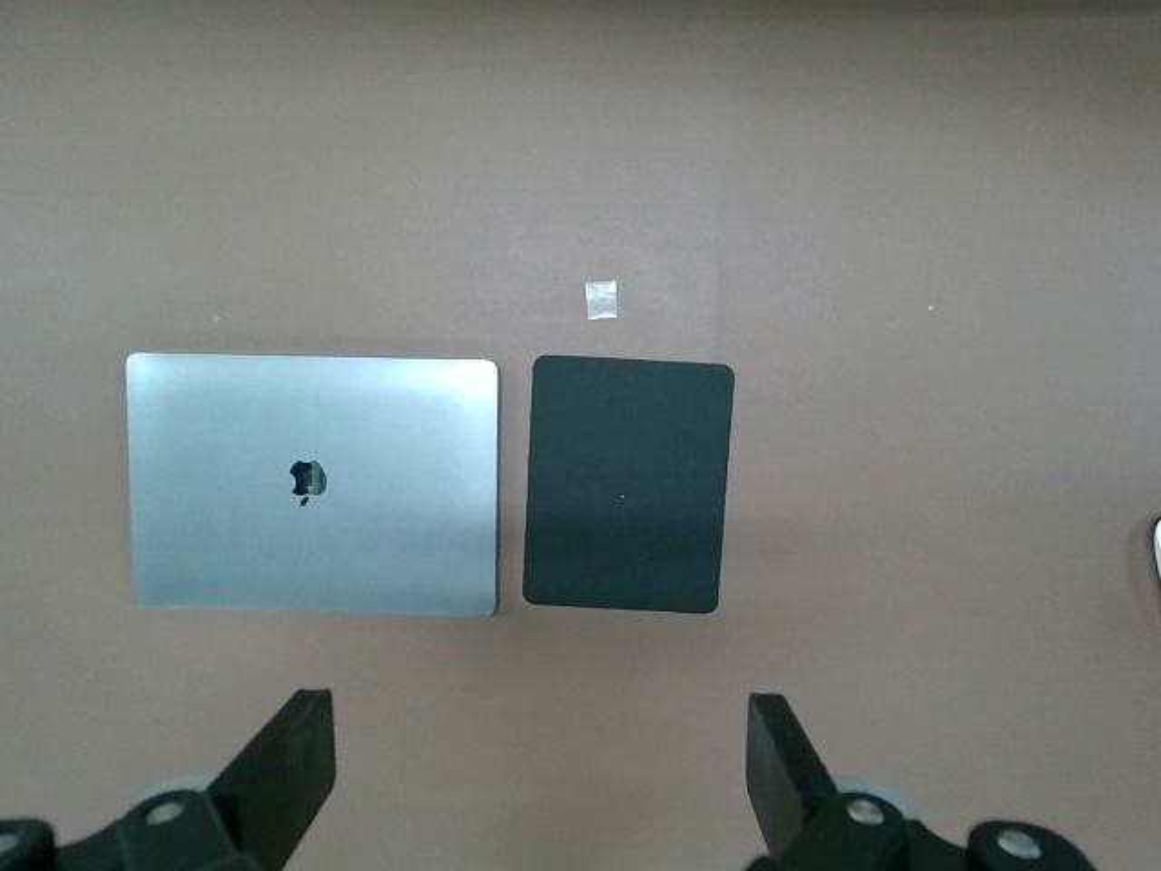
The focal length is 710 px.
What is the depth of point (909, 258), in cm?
55.8
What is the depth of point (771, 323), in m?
0.56
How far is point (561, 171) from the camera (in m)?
0.56
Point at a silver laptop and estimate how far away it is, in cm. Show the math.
Position in the image: (300, 481)
Endpoints: (130, 480), (496, 488)
Span in pixels = sqrt((496 - 130)^2 + (488 - 480)^2) = 366 px
Actual span ≈ 30.6 cm
Depth = focal length * actual span / span in pixels = 710 * 30.6 / 366 = 59.4 cm
